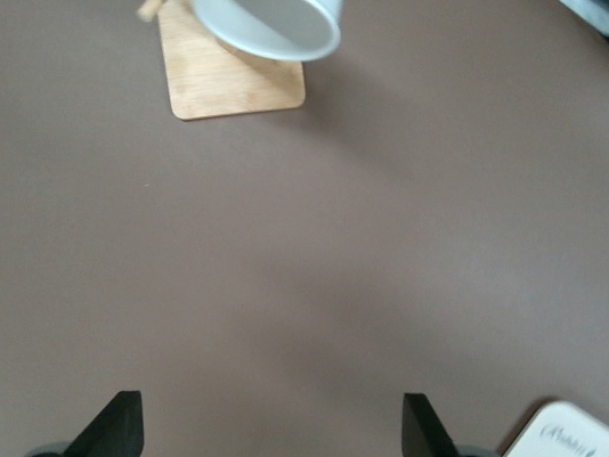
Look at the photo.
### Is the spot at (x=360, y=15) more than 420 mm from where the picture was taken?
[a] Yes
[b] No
a

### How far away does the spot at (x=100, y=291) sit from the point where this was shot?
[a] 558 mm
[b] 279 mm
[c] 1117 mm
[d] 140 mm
a

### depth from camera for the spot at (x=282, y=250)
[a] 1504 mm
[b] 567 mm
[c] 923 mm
b

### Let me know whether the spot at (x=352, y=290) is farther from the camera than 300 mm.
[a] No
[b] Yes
b

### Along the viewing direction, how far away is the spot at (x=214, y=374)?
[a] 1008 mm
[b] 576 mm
b

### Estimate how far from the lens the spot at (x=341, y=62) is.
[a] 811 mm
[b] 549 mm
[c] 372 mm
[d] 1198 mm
b

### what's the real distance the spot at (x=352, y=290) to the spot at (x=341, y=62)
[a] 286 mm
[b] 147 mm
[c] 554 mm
a

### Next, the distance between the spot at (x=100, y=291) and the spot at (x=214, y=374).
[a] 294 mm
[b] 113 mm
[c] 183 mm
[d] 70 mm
c

